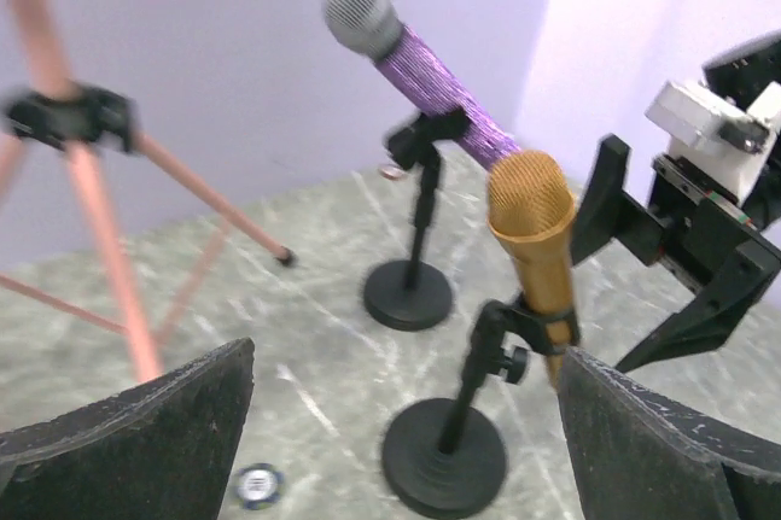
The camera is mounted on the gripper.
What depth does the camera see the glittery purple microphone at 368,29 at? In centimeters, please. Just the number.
37.7
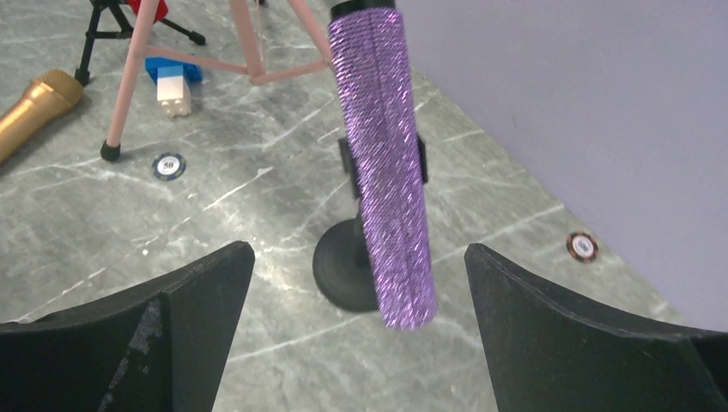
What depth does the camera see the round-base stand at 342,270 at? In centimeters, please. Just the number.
41.4
